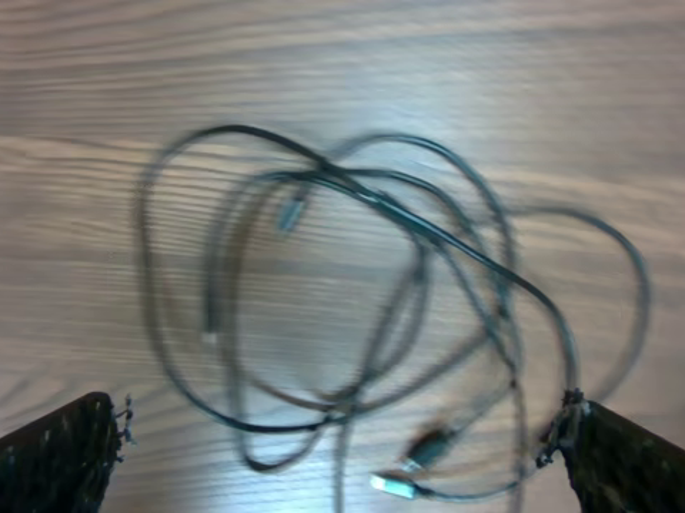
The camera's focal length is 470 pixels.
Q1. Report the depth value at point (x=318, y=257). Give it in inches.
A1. 12 inches

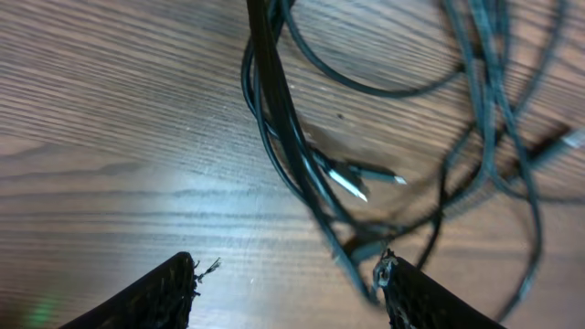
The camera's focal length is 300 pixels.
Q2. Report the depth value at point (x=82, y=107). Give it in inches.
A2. 6 inches

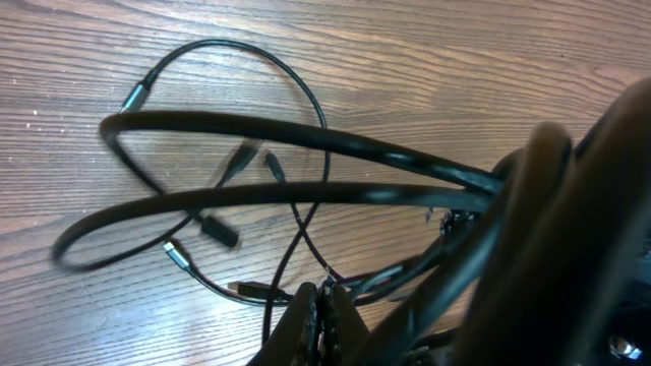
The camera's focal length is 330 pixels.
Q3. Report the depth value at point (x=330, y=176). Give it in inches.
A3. 13 inches

